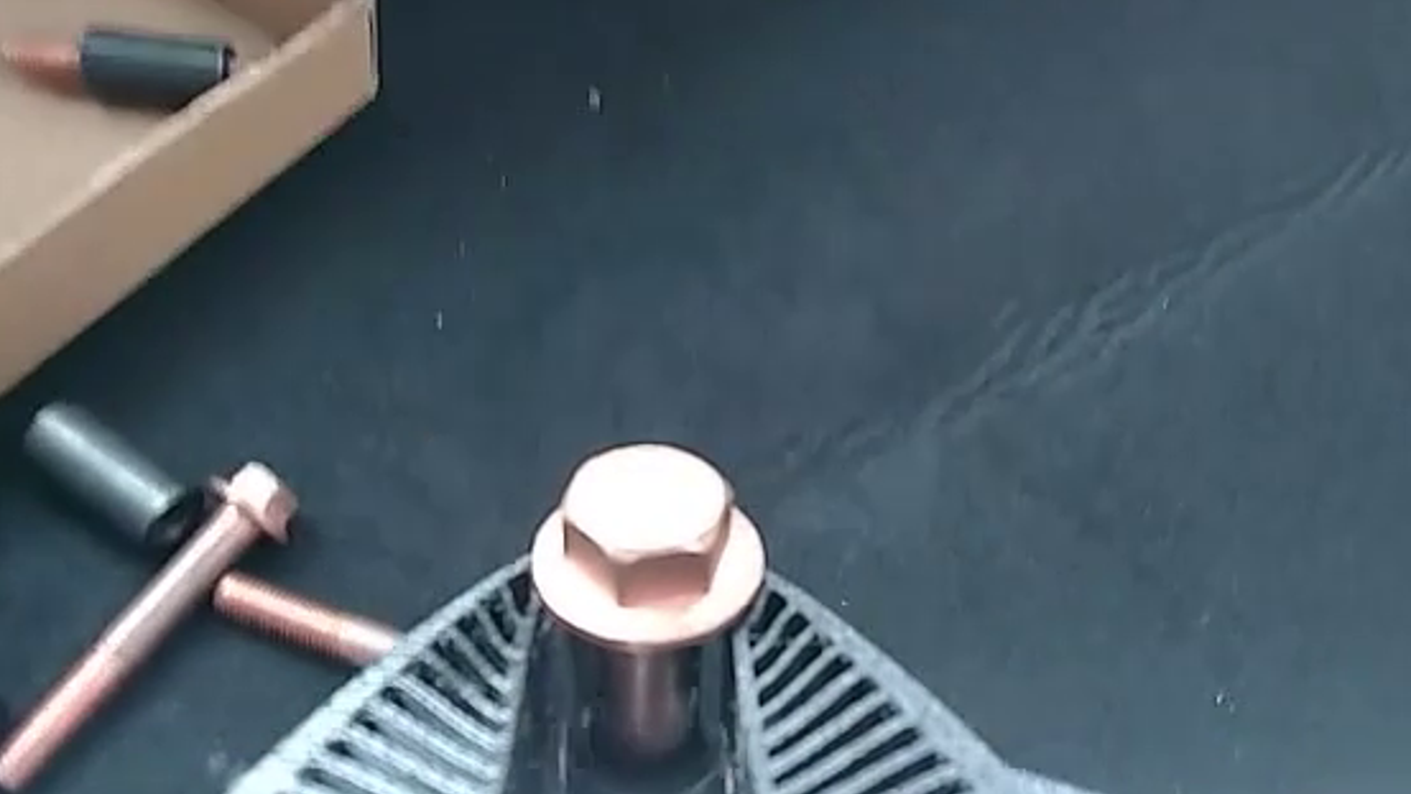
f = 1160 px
Is it the copper bolt near (646, 539) or the black sleeve near (105, 476) that's farther from the camera?
Answer:
the black sleeve
Work out how long the black sleeve near (105, 476) is.
Answer:
4 cm
